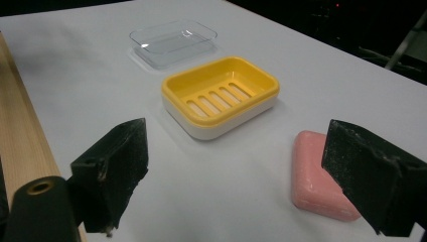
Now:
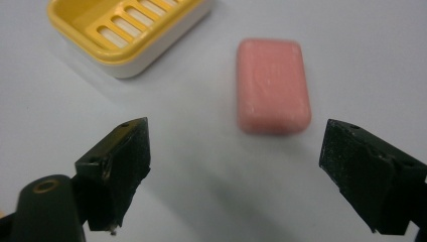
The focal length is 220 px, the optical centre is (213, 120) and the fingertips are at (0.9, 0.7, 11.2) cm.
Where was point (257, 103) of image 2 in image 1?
[315, 181]
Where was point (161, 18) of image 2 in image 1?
[237, 105]
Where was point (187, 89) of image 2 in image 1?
[249, 160]
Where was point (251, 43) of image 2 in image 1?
[310, 134]
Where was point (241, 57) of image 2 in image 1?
[300, 143]
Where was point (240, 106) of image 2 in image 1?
[298, 181]
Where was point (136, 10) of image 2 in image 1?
[217, 95]
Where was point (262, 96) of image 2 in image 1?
[320, 177]
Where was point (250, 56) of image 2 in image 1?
[309, 143]
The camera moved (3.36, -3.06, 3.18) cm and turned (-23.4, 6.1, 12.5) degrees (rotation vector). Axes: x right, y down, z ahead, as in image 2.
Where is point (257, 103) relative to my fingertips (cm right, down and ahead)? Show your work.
Same point in image 1: (315, 181)
Lens distortion: small
Without the rotation = (315, 181) rotated by (23.4, -6.1, -12.5) degrees = (288, 70)
Shift in y = 70 - 103 = -33 px
Pixels from centre = 70 - 120 = -50 px
Depth = (focal length × move down - pixels from centre × move ahead) / shift = (220 × (-3.06) - (-50) × 3.18) / (-33) = (-673.2 - (-159)) / (-33) = -514.2 / (-33) = 15.6 cm
Right of the camera = (x - centre x) × depth / focal length = (257 - 213) × 15.6 / 220 = 3.1 cm
Down from the camera = (y - centre y) × depth / focal length = (103 - 120) × 15.6 / 220 = -1.2 cm
From the fingertips = (right, down, depth) - fingertips = (3.1, -1.2, 15.6) - (0.9, 0.7, 11.2) = (2.2, -1.9, 4.4) cm
Between the fingers? no
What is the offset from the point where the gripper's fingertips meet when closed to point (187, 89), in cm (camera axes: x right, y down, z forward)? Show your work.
Same point in image 1: (249, 160)
Lens distortion: small
Without the rotation = (249, 160) rotated by (23.4, -6.1, -12.5) degrees = (223, 63)
Shift in x = 223 - 187 = 36 px
Pixels from centre = 223 - 213 = 10 px
Depth = (focal length × move right - pixels from centre × move ahead) / shift = (220 × 3.36 - 10 × 3.18) / 36 = (739.2 - 31.8) / 36 = 707.4 / 36 = 19.6 cm
Right of the camera = (x - centre x) × depth / focal length = (187 - 213) × 19.6 / 220 = -2.3 cm
Down from the camera = (y - centre y) × depth / focal length = (89 - 120) × 19.6 / 220 = -2.8 cm
From the fingertips = (right, down, depth) - fingertips = (-2.3, -2.8, 19.6) - (0.9, 0.7, 11.2) = (-3.2, -3.5, 8.4) cm
Between the fingers? no
